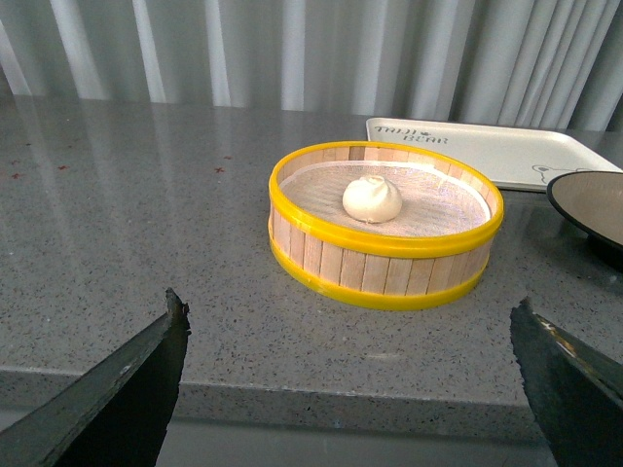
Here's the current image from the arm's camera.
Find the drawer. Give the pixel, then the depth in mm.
Not in this picture
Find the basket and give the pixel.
(370, 268)
